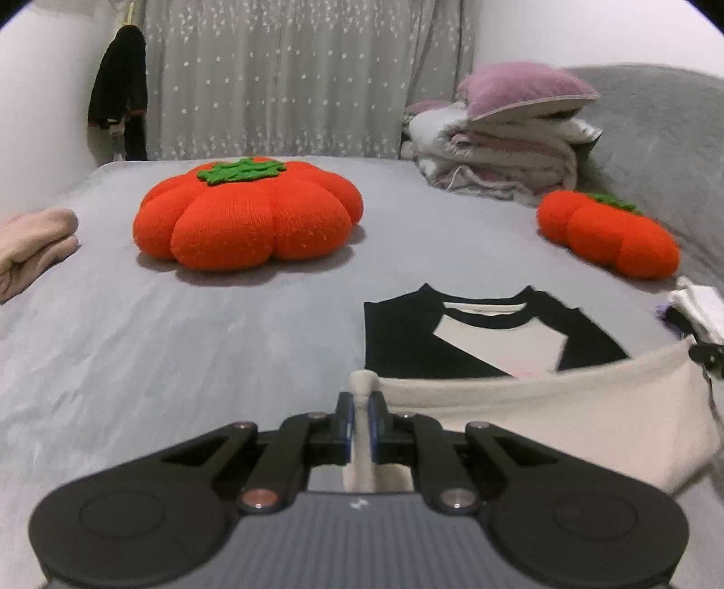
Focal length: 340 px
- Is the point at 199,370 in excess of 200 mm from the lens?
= Yes
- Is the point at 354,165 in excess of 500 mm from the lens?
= Yes
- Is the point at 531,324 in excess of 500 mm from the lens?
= No
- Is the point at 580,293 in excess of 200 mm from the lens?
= Yes
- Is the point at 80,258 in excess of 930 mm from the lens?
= No
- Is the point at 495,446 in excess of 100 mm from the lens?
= No
